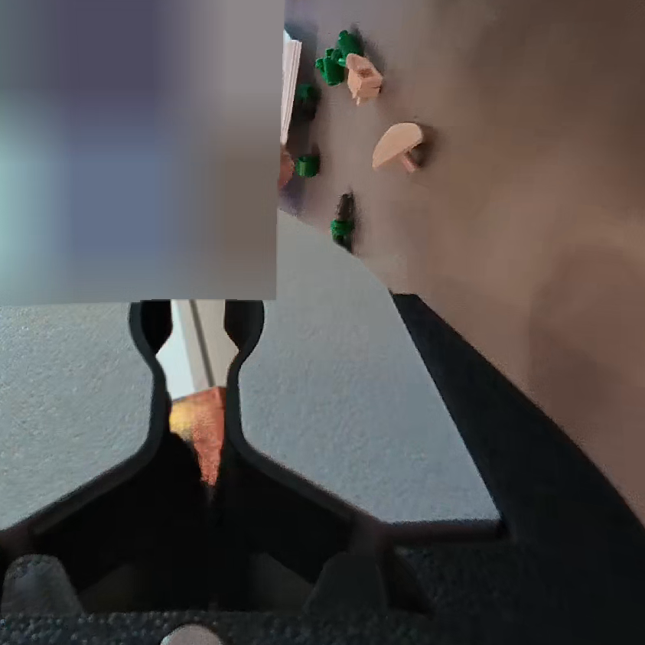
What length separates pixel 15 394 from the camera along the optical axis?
0.245 feet

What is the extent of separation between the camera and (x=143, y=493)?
0.071 metres

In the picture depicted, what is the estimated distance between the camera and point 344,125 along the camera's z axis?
0.747 ft

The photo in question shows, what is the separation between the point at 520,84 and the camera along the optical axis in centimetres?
14.1

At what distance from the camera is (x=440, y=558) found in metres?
0.068

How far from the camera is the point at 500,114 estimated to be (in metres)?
0.150

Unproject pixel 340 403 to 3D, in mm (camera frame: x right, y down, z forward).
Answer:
(1, 9, 81)

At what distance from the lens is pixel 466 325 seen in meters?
0.184

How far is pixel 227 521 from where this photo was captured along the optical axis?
3.28 inches

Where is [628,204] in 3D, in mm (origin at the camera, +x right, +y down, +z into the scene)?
(54, -23, 125)

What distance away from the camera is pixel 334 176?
0.809 feet

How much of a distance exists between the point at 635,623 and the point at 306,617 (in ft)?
0.099

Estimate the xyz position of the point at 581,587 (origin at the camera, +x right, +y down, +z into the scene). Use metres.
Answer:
(0.023, 0.024, 0.069)
